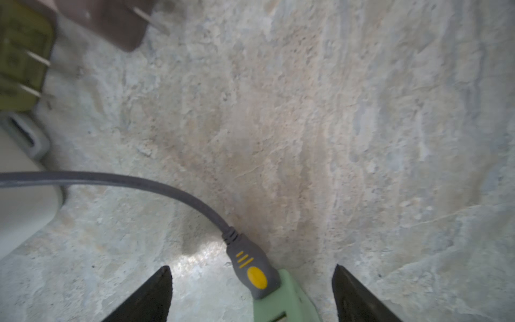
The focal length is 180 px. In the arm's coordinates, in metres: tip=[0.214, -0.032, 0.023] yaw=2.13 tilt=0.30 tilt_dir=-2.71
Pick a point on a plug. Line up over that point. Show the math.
Plug: pixel (256, 273)
Where the gripper would land: (250, 269)
Gap right in the image ≈ 0.004 m
Gap up in the image ≈ -0.001 m
Image right, in the arm's axes = (cos(yaw), sin(yaw)) = (cos(2.13), sin(2.13)) = (-0.531, 0.848)
Image up, in the arm's axes = (-sin(yaw), cos(yaw)) = (-0.848, -0.531)
Move = gap right * image right + gap up * image up = 0.004 * (-0.531, 0.848) + (-0.001) * (-0.848, -0.531) = (-0.001, 0.004) m
New position = tip + move = (0.214, -0.032) + (-0.001, 0.004) = (0.213, -0.028) m
Distance to move = sqrt((-0.001)^2 + 0.004^2) = 0.004 m
Already lined up (within 0.02 m)? 0.004 < 0.02, so yes
